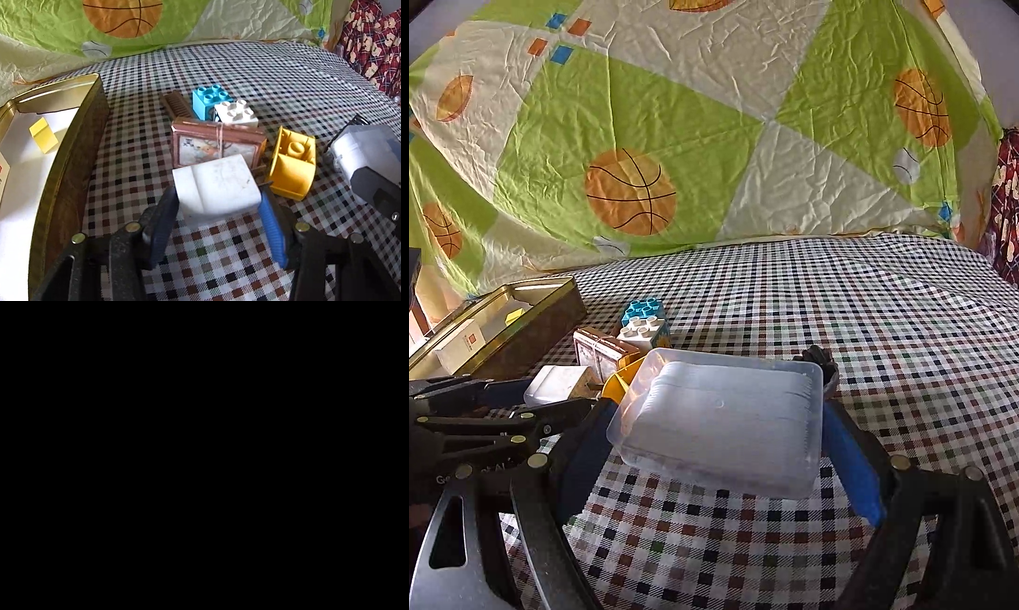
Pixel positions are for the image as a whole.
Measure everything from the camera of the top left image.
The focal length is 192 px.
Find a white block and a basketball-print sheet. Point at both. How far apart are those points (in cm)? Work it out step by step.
White block: at (220, 184), depth ≈ 11.1 cm
Basketball-print sheet: at (123, 2), depth ≈ 25.2 cm
Difference across the image ≈ 33.0 cm
Depth difference = 25.2 − 11.1 = 14.1 cm
Straight-line distance = √(difference across the image² + depth difference²) = √(33.0² + 14.1²) = 35.9 cm
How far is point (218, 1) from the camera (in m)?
0.33
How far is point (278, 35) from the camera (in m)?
0.46
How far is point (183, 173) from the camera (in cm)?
11.5
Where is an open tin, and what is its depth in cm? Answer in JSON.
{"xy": [66, 153], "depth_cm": 11.3}
